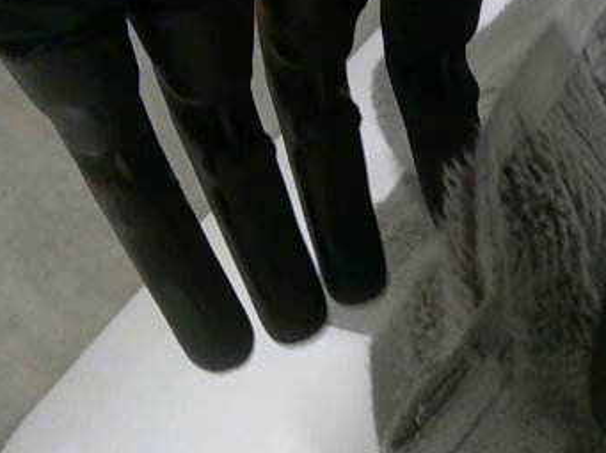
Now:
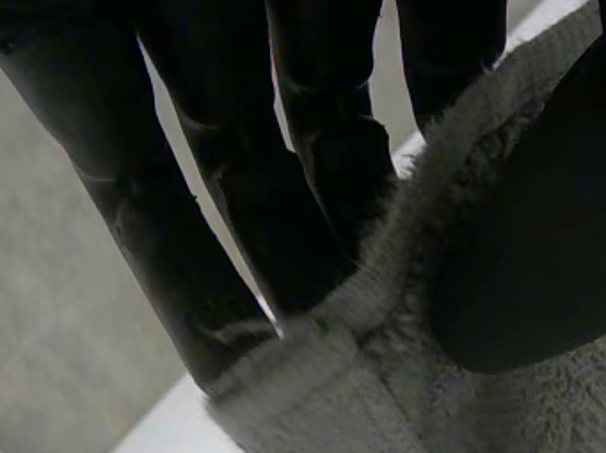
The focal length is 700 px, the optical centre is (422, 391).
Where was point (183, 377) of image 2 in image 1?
[111, 323]
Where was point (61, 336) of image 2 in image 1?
out of view
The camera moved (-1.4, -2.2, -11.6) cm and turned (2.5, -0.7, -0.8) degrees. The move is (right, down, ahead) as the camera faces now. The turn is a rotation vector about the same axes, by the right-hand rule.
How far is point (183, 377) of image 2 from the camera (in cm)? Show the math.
Match in image 1: (111, 323)
Lens distortion: small
With the camera's turn undone = (111, 323) rotated by (-2.5, 0.7, 0.8) degrees = (123, 350)
Parallax in x = 123 - 183 = -60 px
Pixels from centre = 123 - 422 = -299 px
Depth = (focal length × move right - pixels from centre × move ahead) / parallax = (700 × (-1.4) - (-299) × (-11.6)) / (-60) = (-980 - 3468.4) / (-60) = -4448.4 / (-60) = 74.1 cm
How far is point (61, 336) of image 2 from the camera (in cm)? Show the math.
Match in image 1: out of view, so can't triangulate
Depth by eye ≈ 67.7 cm
